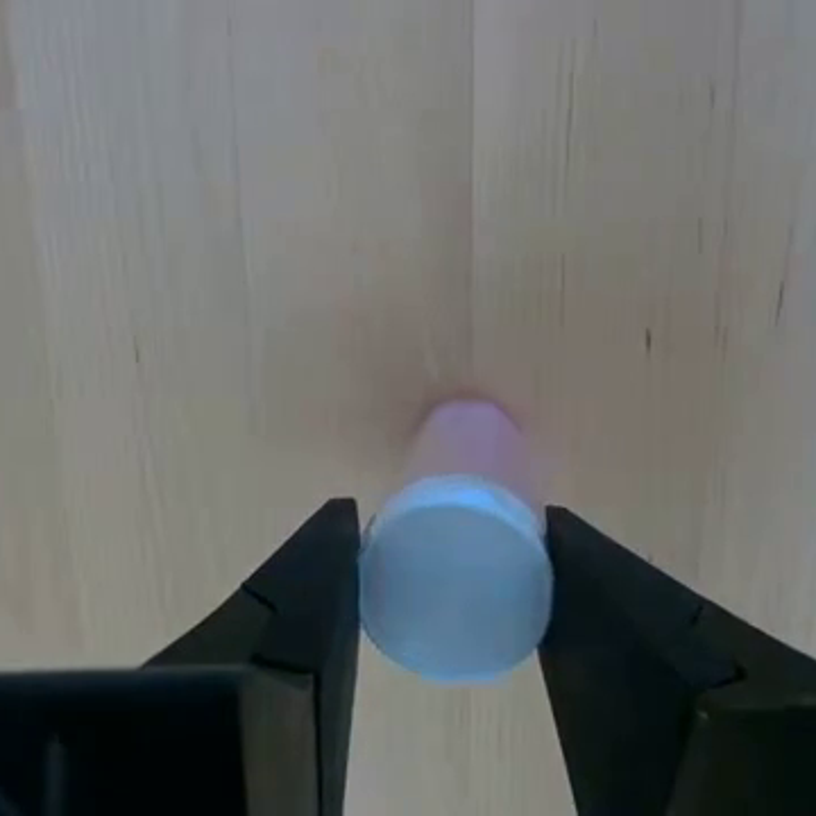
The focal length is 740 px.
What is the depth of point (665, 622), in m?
0.069
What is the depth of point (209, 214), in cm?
14.8
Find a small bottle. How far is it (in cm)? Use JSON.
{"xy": [454, 556], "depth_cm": 8.8}
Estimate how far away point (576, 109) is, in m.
0.134
